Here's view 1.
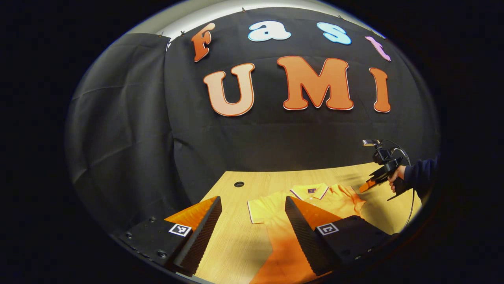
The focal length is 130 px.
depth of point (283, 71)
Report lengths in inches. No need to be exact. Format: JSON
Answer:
{"estimate_in": 11}
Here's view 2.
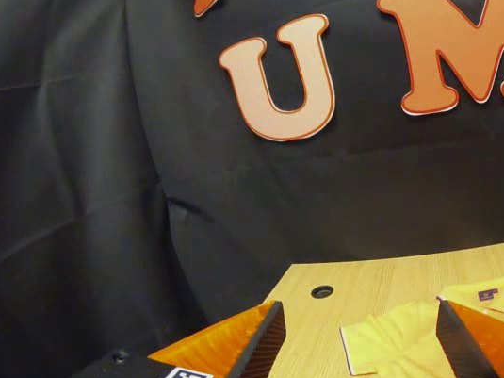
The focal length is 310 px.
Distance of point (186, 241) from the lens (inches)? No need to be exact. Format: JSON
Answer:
{"estimate_in": 23}
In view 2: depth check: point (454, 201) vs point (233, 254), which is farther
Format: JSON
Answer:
{"estimate": "point (233, 254)"}
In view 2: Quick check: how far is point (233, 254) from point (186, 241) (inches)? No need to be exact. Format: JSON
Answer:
{"estimate_in": 4}
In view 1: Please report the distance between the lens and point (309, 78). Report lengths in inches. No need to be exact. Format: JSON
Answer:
{"estimate_in": 10}
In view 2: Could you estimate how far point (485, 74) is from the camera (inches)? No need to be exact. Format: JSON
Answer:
{"estimate_in": 9}
